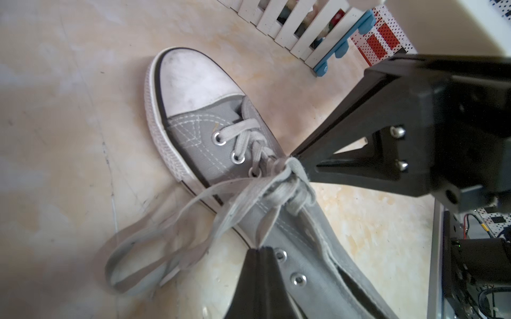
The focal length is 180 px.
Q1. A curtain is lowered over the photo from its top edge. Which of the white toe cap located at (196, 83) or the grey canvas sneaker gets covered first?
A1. the white toe cap

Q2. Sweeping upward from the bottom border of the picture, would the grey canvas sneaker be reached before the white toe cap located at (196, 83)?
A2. yes

